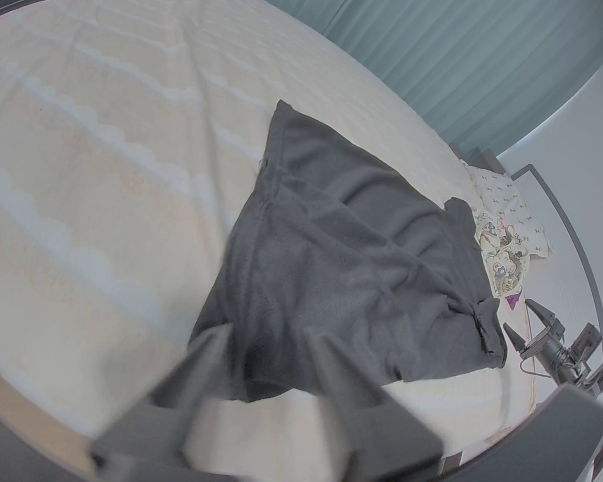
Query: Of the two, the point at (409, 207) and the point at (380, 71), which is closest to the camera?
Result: The point at (409, 207).
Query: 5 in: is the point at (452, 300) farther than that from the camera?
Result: Yes.
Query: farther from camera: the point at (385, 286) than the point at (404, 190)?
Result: No.
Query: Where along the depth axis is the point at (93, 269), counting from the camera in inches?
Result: 3.0 in.
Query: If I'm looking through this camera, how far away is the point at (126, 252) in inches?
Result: 3.5 in.
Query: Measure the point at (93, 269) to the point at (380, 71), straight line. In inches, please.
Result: 69.8 in.
